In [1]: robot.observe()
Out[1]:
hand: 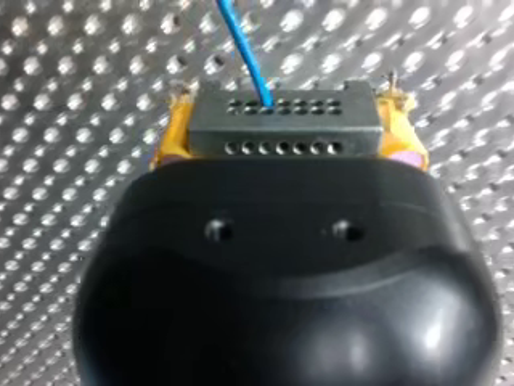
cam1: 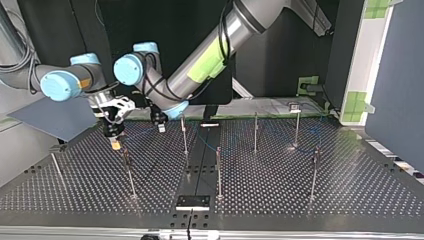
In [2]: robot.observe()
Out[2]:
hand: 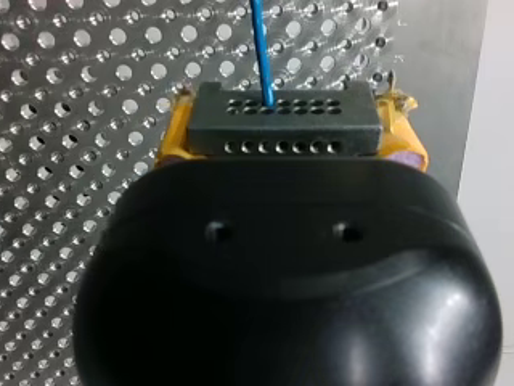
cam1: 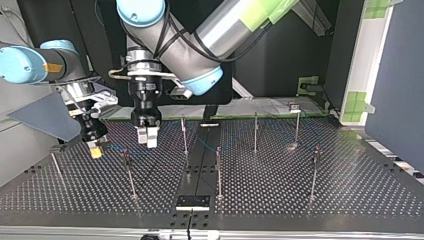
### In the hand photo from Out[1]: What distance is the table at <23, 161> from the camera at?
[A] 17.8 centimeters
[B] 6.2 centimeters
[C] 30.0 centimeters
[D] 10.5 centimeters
[C] 30.0 centimeters

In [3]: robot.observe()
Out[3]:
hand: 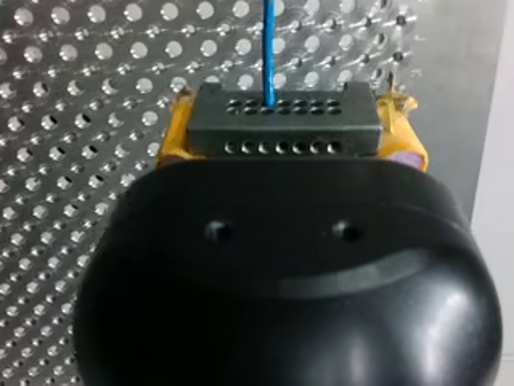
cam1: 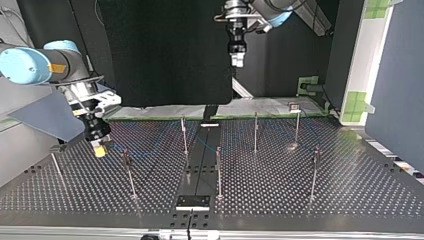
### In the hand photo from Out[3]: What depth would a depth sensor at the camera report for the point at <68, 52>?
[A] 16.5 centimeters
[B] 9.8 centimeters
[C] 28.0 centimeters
[C] 28.0 centimeters

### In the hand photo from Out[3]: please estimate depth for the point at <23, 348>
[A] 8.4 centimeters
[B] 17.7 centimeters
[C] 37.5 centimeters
[C] 37.5 centimeters

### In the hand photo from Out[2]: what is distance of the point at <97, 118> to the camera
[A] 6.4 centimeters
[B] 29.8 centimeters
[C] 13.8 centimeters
[B] 29.8 centimeters

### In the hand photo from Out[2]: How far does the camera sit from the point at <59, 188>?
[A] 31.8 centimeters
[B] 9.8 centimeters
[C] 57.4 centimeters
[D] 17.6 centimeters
[A] 31.8 centimeters

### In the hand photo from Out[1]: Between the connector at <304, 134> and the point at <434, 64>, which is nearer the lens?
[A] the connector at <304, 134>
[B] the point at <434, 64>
[A] the connector at <304, 134>

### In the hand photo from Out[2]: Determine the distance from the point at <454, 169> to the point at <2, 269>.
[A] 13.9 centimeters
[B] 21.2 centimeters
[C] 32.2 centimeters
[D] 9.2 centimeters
[C] 32.2 centimeters

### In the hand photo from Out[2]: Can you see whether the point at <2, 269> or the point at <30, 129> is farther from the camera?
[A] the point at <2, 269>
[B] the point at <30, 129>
[A] the point at <2, 269>

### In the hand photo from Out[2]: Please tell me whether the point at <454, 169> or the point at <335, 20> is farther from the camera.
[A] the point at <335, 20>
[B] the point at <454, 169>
[B] the point at <454, 169>

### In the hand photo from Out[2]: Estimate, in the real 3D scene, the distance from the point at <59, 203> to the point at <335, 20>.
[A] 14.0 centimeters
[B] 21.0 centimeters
[B] 21.0 centimeters

